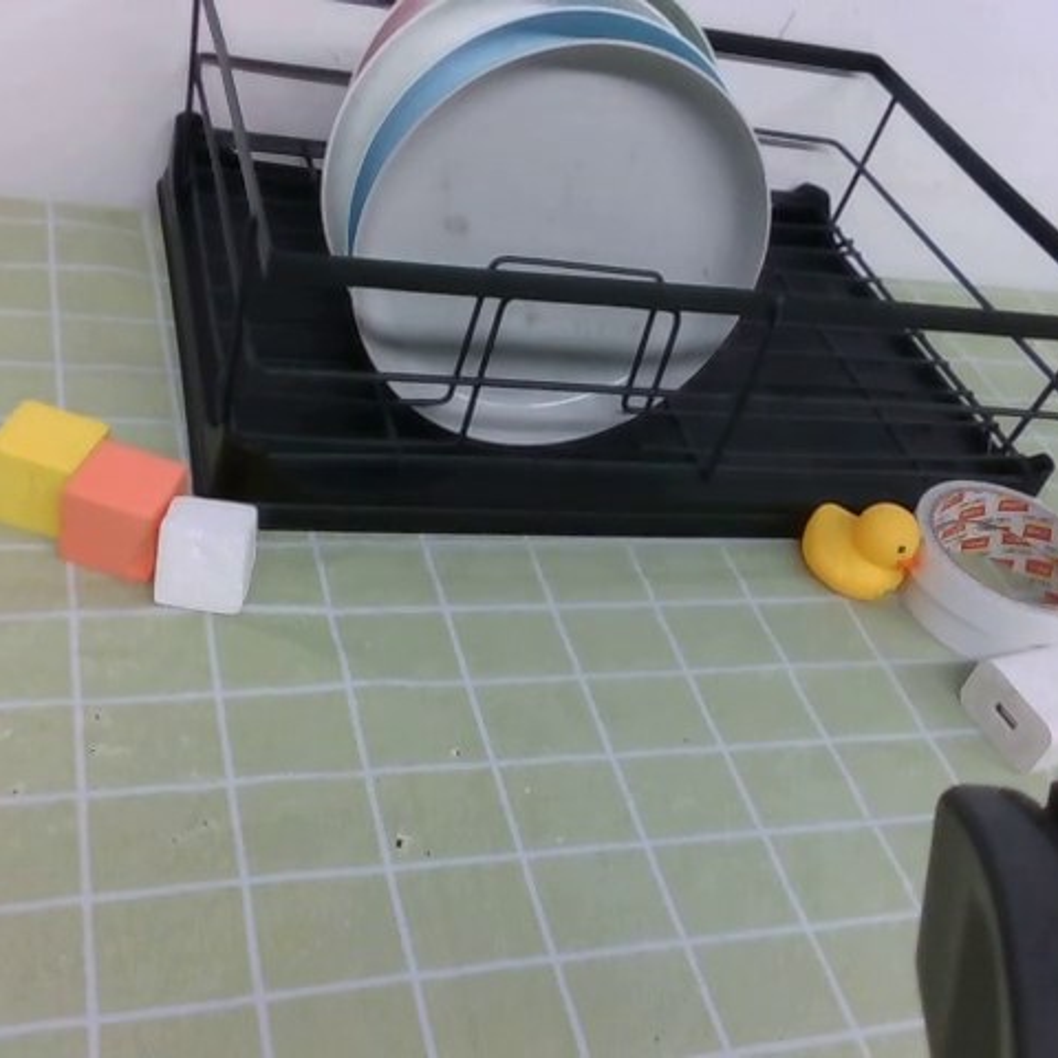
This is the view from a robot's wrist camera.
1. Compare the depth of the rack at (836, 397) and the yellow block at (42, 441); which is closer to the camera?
The yellow block
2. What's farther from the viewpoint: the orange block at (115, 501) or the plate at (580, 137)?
The plate
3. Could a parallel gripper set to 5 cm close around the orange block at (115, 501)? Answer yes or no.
Yes
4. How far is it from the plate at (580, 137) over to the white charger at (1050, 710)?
31.3 cm
